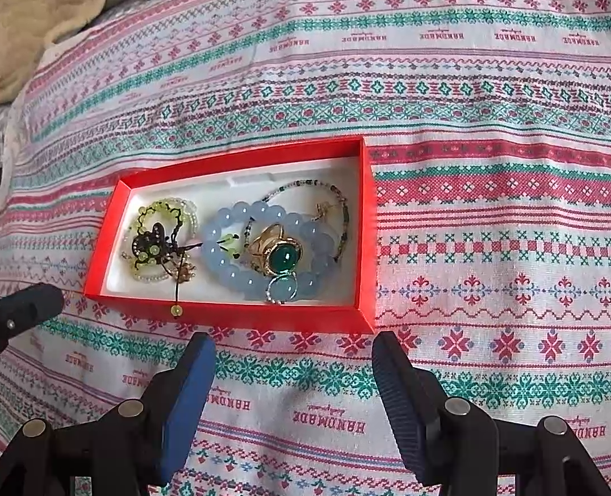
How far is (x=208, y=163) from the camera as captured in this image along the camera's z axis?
0.704ft

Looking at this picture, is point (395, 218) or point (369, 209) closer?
point (369, 209)

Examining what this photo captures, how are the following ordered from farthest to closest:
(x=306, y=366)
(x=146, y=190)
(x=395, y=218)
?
(x=146, y=190) → (x=395, y=218) → (x=306, y=366)

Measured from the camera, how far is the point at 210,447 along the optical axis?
187 millimetres

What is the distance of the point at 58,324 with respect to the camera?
0.256m

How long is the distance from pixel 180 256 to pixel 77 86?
0.446 m

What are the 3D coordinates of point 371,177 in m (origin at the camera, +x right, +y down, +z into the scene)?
(0.038, -0.041, 0.197)

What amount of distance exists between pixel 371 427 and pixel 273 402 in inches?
2.33

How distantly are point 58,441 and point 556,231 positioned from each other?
24.4 cm

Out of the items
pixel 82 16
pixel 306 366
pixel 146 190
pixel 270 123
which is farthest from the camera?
pixel 82 16

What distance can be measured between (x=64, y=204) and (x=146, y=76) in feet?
0.625

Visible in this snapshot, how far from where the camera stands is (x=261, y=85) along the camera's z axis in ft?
0.915

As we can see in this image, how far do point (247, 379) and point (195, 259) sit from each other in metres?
0.080

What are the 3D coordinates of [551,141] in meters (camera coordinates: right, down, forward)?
(0.171, -0.074, 0.190)

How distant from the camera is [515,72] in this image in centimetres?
22.8

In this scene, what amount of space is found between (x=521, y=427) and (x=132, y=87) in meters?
0.488

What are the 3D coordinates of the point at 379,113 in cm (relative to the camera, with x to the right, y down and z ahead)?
(5.5, -9.9, 23.9)

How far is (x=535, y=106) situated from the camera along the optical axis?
8.17 inches

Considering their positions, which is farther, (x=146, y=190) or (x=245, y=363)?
(x=146, y=190)

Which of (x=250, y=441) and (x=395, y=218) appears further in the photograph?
(x=395, y=218)

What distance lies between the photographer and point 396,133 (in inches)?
9.06

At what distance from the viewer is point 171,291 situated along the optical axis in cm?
20.3

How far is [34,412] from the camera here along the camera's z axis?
0.230 m
